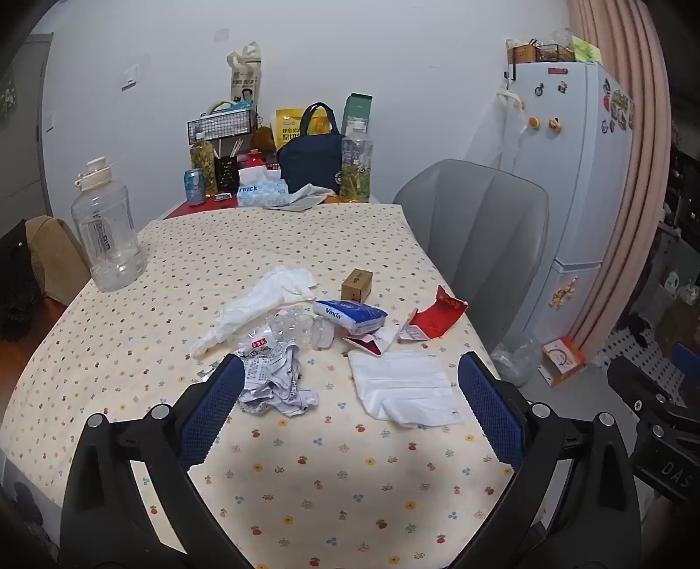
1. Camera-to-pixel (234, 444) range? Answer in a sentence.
From the lens, pixel (234, 444) is about 18.0 cm away.
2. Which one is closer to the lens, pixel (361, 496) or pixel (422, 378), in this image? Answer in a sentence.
Of pixel (422, 378) and pixel (361, 496), the one nearer the lens is pixel (361, 496).
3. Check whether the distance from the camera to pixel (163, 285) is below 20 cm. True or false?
false
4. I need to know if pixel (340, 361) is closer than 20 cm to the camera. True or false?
false
